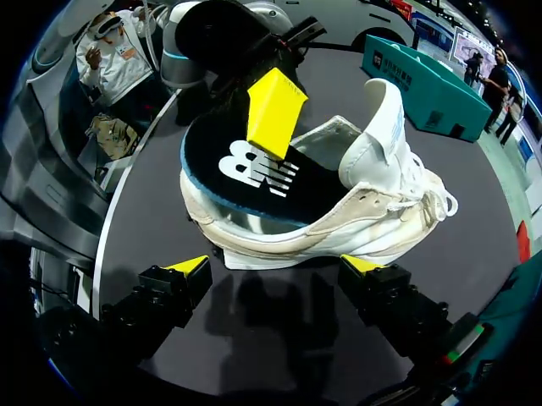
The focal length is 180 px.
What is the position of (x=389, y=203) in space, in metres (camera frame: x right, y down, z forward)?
(0.072, 0.006, 0.097)

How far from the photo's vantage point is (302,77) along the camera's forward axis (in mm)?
411

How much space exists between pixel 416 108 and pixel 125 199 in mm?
625

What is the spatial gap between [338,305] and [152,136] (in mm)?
478

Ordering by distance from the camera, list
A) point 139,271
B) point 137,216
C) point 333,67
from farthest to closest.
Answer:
point 333,67, point 137,216, point 139,271

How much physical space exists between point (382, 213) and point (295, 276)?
0.114 meters

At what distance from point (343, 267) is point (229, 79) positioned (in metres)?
0.171

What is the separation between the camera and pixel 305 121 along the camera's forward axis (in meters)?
0.300

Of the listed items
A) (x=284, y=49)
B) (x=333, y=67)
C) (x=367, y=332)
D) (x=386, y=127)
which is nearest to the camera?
(x=386, y=127)

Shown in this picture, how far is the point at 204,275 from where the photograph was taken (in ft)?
0.313

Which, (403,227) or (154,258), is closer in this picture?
(403,227)

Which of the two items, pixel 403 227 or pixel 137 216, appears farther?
pixel 137 216

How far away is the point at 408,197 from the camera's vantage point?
0.103 meters

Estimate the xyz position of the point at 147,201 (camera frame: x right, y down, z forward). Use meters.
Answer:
(-0.209, 0.012, 0.242)

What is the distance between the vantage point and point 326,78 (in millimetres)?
405

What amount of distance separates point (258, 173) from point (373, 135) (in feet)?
0.217

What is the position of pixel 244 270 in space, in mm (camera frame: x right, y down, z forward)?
(-33, 82, 181)

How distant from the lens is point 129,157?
25.93 inches

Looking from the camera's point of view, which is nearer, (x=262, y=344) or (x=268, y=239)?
(x=268, y=239)

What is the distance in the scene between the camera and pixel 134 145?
45.27 inches

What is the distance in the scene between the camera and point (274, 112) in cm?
7.8

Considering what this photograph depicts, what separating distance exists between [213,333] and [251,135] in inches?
7.77

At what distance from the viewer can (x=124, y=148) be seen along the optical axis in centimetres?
111.0
